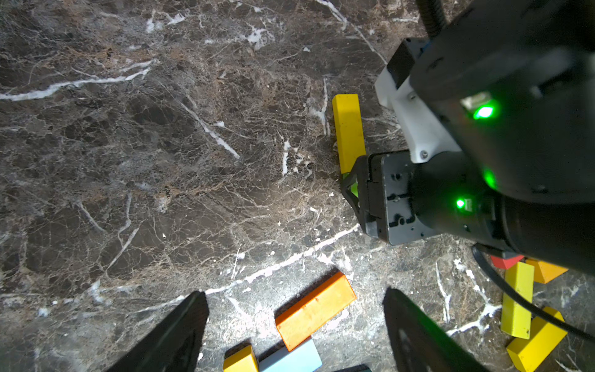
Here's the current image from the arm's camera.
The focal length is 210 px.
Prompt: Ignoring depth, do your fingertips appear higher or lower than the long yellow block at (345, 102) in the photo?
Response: lower

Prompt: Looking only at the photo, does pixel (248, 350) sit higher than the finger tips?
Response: no

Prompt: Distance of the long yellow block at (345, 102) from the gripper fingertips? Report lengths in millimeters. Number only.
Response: 222

